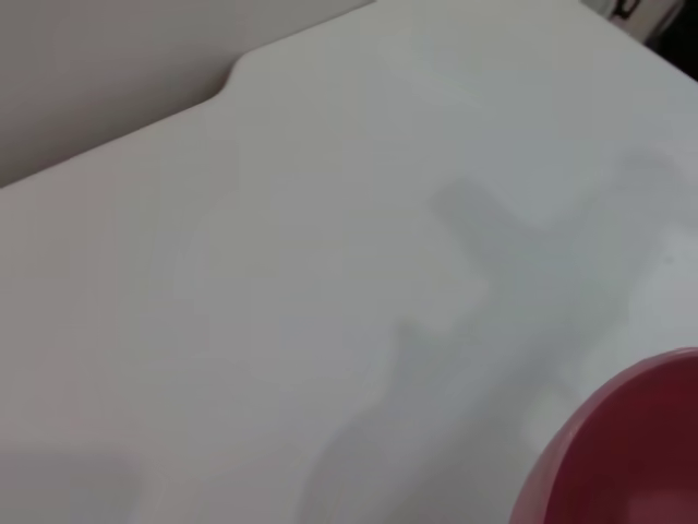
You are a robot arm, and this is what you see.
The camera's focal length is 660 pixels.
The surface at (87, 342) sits 29 cm from the camera.
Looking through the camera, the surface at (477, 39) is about 55 cm away.
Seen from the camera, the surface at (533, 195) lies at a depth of 44 cm.
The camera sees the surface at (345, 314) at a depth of 34 cm.
